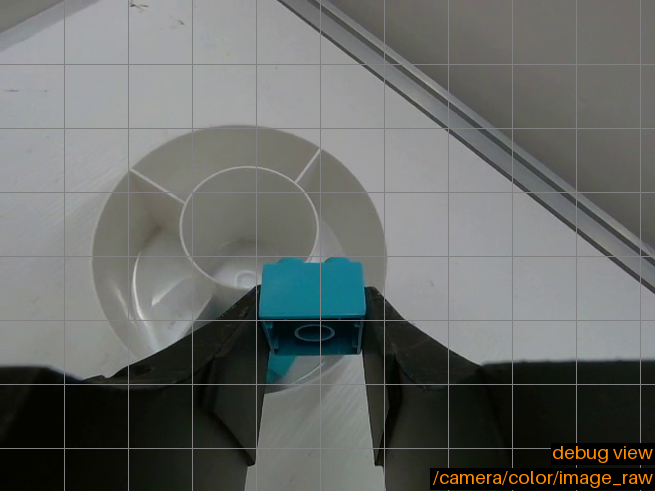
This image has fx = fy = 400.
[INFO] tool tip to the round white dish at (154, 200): 13.1 cm
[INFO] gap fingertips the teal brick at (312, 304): 3.0 cm
